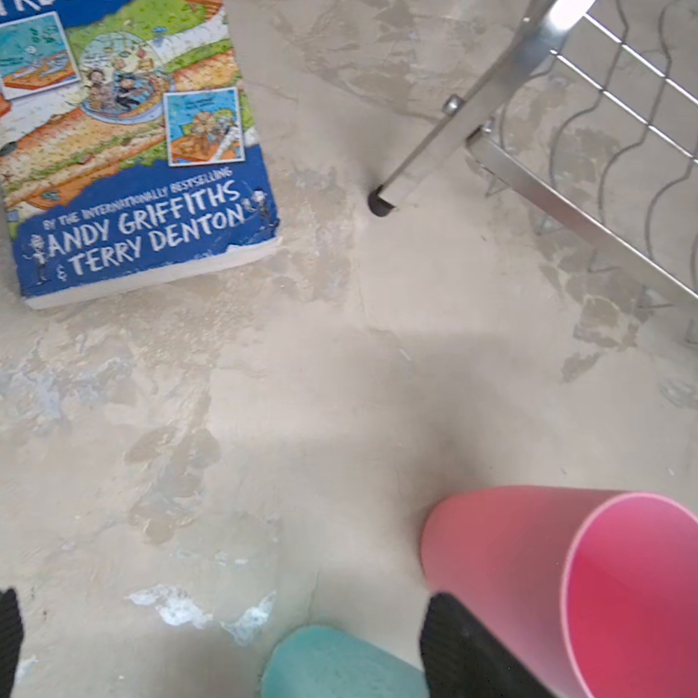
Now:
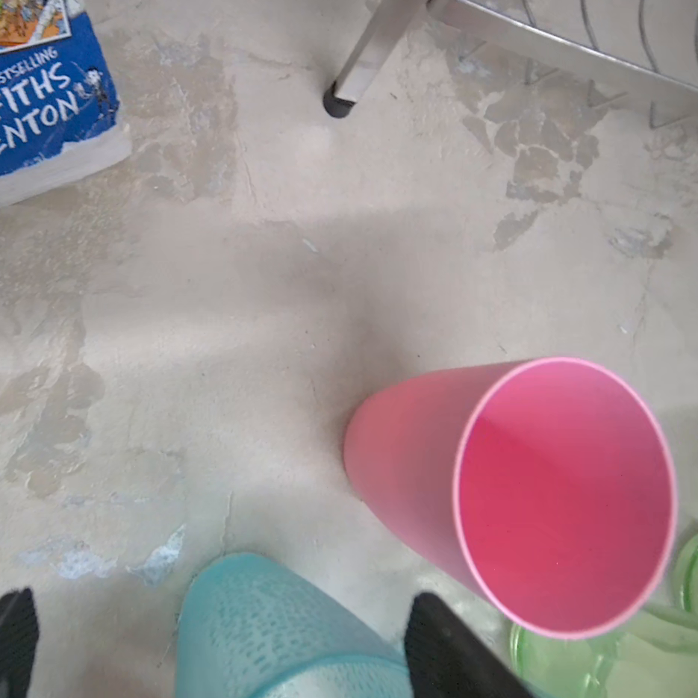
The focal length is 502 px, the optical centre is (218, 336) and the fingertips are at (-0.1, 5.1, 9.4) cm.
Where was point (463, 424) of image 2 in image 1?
[569, 538]
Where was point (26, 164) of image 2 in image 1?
[196, 257]
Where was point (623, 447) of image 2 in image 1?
out of view
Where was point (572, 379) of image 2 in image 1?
[657, 514]
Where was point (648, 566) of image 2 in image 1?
out of view
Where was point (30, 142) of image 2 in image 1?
[202, 239]
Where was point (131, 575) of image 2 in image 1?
[224, 630]
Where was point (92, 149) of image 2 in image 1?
[248, 252]
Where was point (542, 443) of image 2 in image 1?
[623, 566]
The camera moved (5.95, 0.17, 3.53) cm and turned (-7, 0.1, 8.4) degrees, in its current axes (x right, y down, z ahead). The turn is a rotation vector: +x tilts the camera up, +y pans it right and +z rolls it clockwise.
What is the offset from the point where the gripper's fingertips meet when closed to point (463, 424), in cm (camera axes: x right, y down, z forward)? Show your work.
Same point in image 1: (569, 538)
Lens distortion: small
Corrected for the turn = (569, 538) rotated by (7, -0.1, -8.4) degrees = (576, 419)
Parallax in x = 576 − 463 = 113 px
Pixels from centre = 576 − 218 = 358 px
Depth = (focal length × move right − pixels from centre × move ahead) / parallax = (502 × 5.95 − 358 × 3.53) / 113 = (2986.9 − 1263.74) / 113 = 1723.16 / 113 = 15.2 cm
Right of the camera ≈ 7.5 cm
Down from the camera ≈ 2.5 cm
Offset = (right, down, depth) − fingertips = (7.5, 2.5, 15.2) − (-0.1, 5.1, 9.4) = (7.6, -2.6, 5.8) cm
Is that point where the fingertips would close? no
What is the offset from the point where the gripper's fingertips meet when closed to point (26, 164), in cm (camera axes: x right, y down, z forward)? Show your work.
Same point in image 1: (196, 257)
Lens distortion: small
Corrected for the turn = (196, 257) rotated by (7, -0.1, -8.4) degrees = (178, 197)
Parallax in x = 178 − 26 = 152 px
Pixels from centre = 178 − 218 = -40 px
Depth = (focal length × move right − pixels from centre × move ahead) / parallax = (502 × 5.95 − (-40) × 3.53) / 152 = (2986.9 − (-141.2)) / 152 = 3128.1 / 152 = 20.6 cm
Right of the camera ≈ -7.9 cm
Down from the camera ≈ -6.6 cm
Offset = (right, down, depth) − fingertips = (-7.9, -6.6, 20.6) − (-0.1, 5.1, 9.4) = (-7.8, -11.7, 11.2) cm
Is that point where the fingertips would close? no
